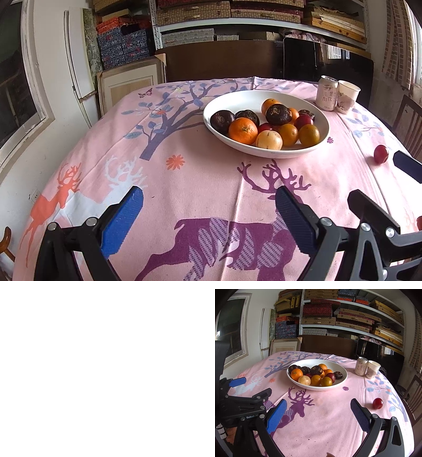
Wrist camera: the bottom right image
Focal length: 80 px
Relative to the camera, the paper cup @ 372,369 sits at a depth of 32.7 centimetres.
The depth at pixel 263,396 is 10.9 centimetres.
The distance separating the drink can @ 361,366 and the paper cup @ 372,369 is roughly 6.1 centimetres.
From the camera's viewpoint, the closer of the white bowl @ 341,369 and pixel 261,330 is the white bowl @ 341,369.
Between pixel 278,315 and the drink can @ 361,366, the one that lies farther from the camera is pixel 278,315.
The segment joining the white bowl @ 341,369 and pixel 283,417 has a length of 31.3 centimetres.
The depth at pixel 374,417 is 6.3 centimetres.
The camera sees pixel 360,399 at a depth of 23.8 centimetres.
